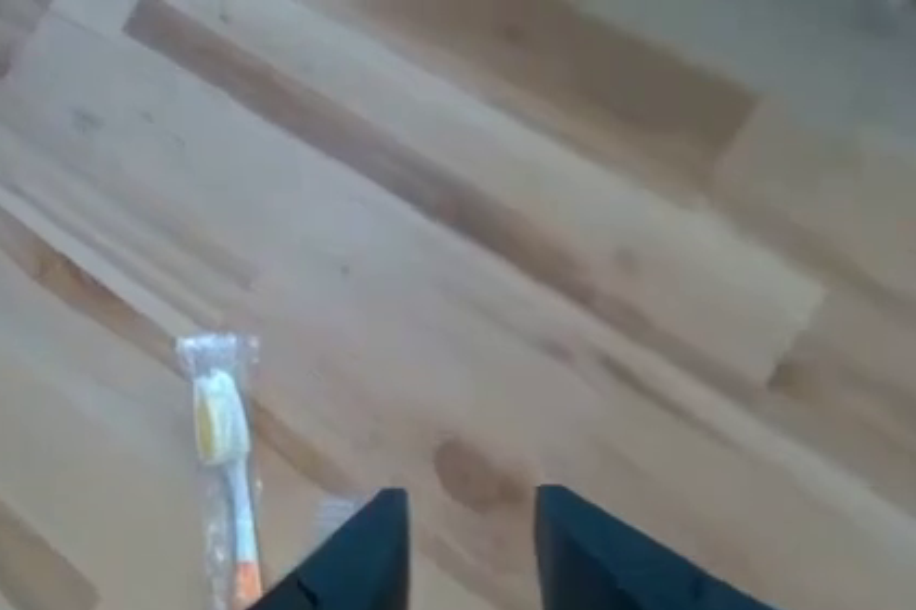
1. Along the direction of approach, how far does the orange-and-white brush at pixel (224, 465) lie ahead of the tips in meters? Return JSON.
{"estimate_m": 0.13}
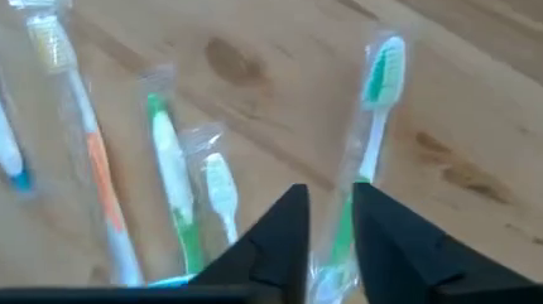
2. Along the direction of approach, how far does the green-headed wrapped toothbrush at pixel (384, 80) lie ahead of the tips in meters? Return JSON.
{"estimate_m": 0.08}
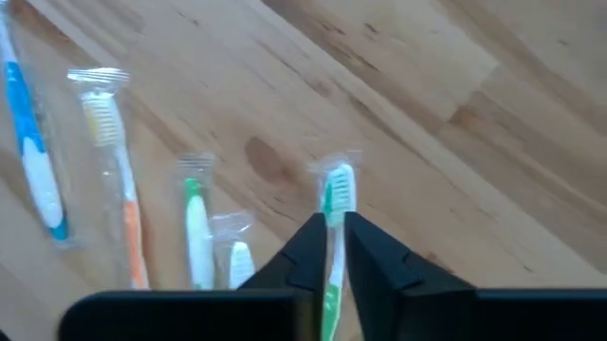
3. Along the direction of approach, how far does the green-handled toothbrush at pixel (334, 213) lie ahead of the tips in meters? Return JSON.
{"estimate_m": 0.05}
